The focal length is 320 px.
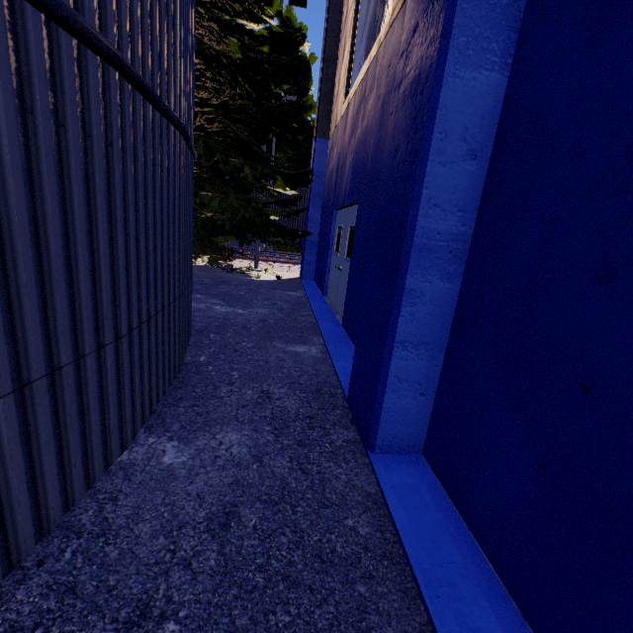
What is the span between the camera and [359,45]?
25.6ft

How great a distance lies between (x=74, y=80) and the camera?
169 cm

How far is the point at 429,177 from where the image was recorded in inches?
88.3

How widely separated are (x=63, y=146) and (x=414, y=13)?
9.09 ft

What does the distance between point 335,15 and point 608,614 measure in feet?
46.4

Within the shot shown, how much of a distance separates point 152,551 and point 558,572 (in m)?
2.13

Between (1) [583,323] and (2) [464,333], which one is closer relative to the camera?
(1) [583,323]

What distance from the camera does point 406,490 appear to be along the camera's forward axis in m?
2.46

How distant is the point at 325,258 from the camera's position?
9688 millimetres

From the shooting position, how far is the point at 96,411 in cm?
218

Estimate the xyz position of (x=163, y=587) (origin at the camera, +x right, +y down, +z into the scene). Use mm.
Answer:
(-807, 1429, 1672)

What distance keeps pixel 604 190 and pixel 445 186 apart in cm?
99

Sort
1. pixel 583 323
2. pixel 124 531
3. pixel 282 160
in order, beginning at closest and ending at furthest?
1. pixel 583 323
2. pixel 124 531
3. pixel 282 160

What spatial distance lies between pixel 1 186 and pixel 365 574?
270 cm

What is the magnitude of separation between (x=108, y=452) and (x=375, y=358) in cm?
223

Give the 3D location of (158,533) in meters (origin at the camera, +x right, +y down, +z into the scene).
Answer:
(-0.97, 1.34, 1.95)

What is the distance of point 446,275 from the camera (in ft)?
8.04

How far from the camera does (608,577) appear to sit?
129 centimetres

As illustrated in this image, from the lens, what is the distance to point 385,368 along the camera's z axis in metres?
2.64

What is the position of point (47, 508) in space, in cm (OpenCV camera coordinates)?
(-157, 113, 185)

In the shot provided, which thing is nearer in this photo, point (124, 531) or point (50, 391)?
point (50, 391)

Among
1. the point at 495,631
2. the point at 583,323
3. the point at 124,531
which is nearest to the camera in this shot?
the point at 583,323

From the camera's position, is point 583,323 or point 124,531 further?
point 124,531
